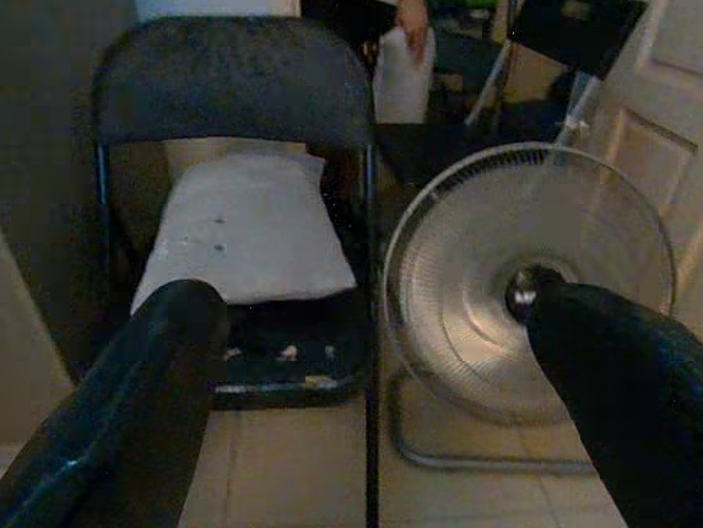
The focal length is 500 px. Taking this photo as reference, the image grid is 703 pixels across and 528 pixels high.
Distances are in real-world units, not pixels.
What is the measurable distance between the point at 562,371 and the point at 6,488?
8.8 cm

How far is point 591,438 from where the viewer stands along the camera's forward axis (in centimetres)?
8.7

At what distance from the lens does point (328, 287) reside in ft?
2.079

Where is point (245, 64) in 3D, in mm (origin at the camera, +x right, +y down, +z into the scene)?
(-151, -285, 702)

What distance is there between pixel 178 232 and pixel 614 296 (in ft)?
2.122

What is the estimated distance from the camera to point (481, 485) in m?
0.850

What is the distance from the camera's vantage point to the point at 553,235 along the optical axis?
721 millimetres

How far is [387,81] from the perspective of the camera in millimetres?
1152

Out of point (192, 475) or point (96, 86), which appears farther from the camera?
point (96, 86)

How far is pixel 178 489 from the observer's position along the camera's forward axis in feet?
0.257

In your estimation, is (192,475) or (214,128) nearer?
(192,475)

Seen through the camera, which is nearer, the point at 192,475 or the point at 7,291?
the point at 192,475

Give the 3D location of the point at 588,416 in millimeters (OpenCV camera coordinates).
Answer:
(41, 27, 87)

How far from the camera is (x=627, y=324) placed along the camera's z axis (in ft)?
0.251

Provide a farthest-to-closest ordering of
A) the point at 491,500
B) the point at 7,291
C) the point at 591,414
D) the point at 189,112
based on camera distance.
1. the point at 491,500
2. the point at 189,112
3. the point at 7,291
4. the point at 591,414

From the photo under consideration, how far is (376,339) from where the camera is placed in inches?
27.03

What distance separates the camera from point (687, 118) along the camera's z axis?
34.34 inches

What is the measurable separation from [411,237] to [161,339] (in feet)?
2.309

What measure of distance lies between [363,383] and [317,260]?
0.545 ft

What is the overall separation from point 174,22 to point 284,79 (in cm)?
17.2

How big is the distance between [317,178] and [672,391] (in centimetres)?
77.9

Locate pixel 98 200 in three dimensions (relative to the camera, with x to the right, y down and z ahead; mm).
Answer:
(-367, -92, 712)

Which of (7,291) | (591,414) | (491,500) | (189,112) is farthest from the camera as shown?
(491,500)
